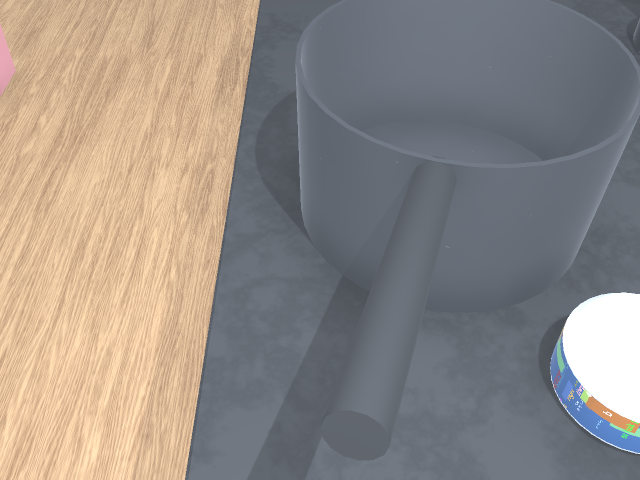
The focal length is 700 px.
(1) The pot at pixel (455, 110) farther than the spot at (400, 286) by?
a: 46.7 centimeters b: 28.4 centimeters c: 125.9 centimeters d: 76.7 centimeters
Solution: b
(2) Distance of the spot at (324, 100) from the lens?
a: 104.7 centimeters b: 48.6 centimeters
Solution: b
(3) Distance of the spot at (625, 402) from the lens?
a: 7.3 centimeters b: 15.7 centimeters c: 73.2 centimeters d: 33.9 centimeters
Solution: d
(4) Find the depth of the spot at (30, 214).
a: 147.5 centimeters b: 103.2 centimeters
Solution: a
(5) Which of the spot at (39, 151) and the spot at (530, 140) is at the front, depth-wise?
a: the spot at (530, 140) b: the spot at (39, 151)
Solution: a
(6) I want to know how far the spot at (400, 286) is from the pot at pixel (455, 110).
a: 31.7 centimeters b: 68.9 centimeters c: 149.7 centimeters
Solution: a
